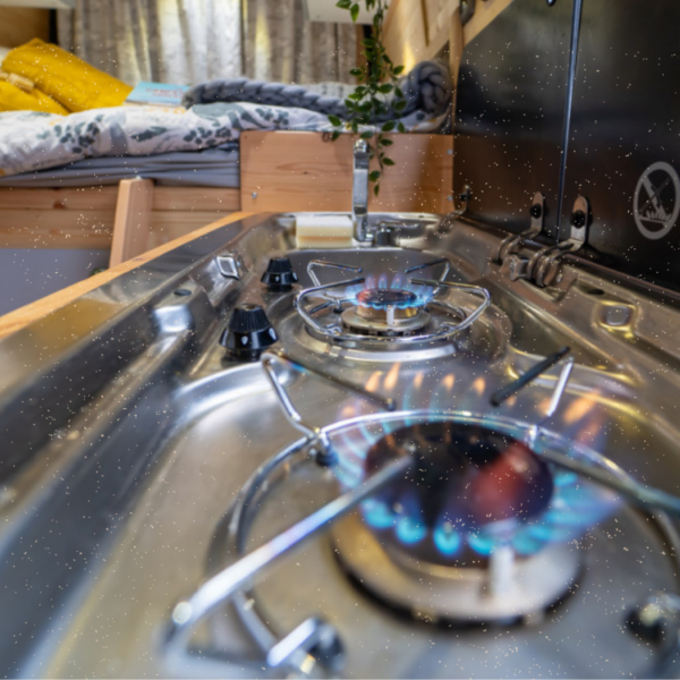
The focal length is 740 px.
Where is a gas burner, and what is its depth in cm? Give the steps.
Pixel: (457, 528)
Endpoints: (364, 503), (577, 560)
Apparent span = sqrt((577 - 364)^2 + (560 - 503)^2) = 220 px
Real span ≈ 6.8 cm
Distance from the camera = focal length * real span / apparent span = 740 * 6.8 / 220 = 22.9 cm
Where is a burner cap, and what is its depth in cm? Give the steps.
Pixel: (460, 482)
Endpoints: (370, 473), (551, 479)
Apparent span = sqrt((551 - 370)^2 + (479 - 473)^2) = 181 px
Real span ≈ 6.0 cm
Distance from the camera = focal length * real span / apparent span = 740 * 6.0 / 181 = 24.5 cm
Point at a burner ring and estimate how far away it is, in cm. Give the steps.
Pixel: (457, 583)
Endpoints: (341, 564), (568, 592)
Apparent span = sqrt((568 - 341)^2 + (592 - 564)^2) = 229 px
Real span ≈ 6.7 cm
Distance from the camera = focal length * real span / apparent span = 740 * 6.7 / 229 = 21.7 cm
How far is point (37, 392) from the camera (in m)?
0.262
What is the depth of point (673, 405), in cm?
34.1
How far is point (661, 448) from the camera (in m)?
0.319
